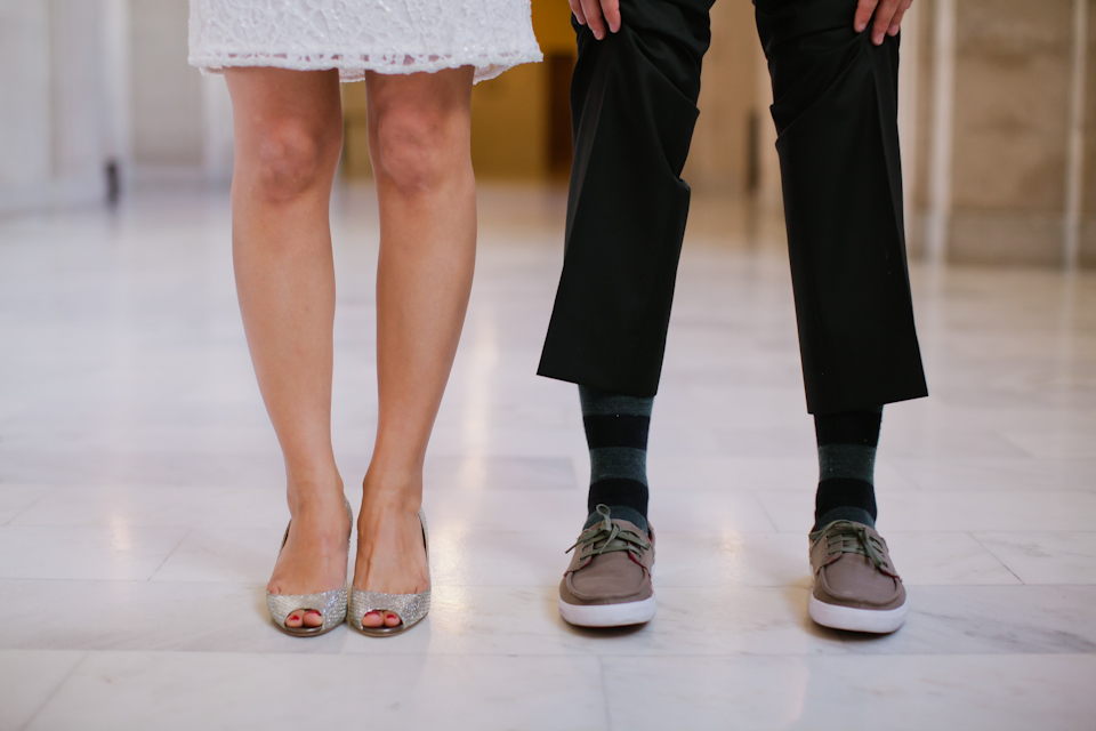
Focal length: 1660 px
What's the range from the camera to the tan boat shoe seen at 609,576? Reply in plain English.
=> The tan boat shoe seen at 609,576 is at a depth of 1.76 meters.
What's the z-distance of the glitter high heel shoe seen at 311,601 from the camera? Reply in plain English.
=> The depth at the glitter high heel shoe seen at 311,601 is 1.75 meters.
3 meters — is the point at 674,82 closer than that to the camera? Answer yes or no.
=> yes
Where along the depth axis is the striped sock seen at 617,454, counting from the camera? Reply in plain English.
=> The distance between the camera and the striped sock seen at 617,454 comes out to 1.87 meters.
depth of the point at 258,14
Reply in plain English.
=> The point at 258,14 lies at roughly 1.68 meters from the camera.
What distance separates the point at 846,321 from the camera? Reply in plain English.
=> The distance between the lens and the point at 846,321 is 1.83 meters.
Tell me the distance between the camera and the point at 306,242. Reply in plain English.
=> Seen from the camera, the point at 306,242 lies at a depth of 1.78 meters.
